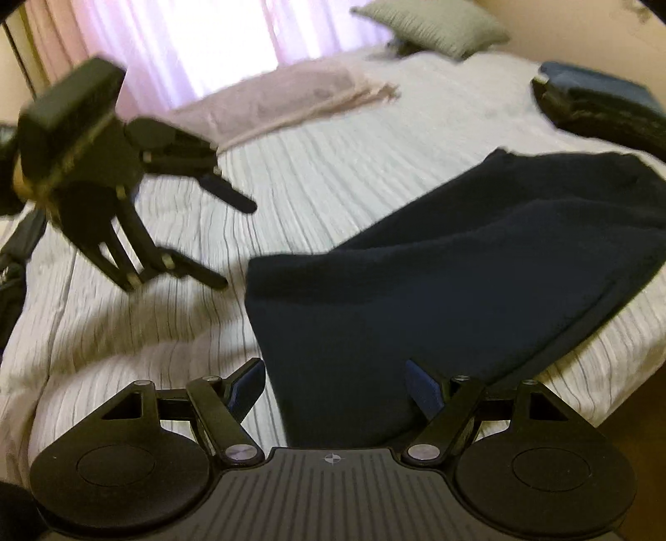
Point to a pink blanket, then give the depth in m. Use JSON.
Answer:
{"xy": [282, 104], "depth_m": 0.542}

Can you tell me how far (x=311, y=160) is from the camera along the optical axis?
446 mm

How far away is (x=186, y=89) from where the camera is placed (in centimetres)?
118.8

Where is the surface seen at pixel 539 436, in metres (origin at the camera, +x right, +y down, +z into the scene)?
(0.047, 0.033, 0.051)

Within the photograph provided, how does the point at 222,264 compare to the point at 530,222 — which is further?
the point at 222,264

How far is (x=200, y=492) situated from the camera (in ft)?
0.136

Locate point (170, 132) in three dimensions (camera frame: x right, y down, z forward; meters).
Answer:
(-0.127, -0.127, 0.208)

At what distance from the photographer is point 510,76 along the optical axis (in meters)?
0.543

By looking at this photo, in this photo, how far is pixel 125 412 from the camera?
66mm

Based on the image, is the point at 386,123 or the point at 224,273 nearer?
the point at 224,273

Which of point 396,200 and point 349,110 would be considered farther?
point 349,110

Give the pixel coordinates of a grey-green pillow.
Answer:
(438,26)

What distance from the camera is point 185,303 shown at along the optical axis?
30.6 cm

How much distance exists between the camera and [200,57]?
112.6 cm

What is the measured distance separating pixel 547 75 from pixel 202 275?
759mm

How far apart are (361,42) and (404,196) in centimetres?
139.6

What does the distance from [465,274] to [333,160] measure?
11.46 inches

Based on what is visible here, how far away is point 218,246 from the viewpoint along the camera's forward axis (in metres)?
0.352

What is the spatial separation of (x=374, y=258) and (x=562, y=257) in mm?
161
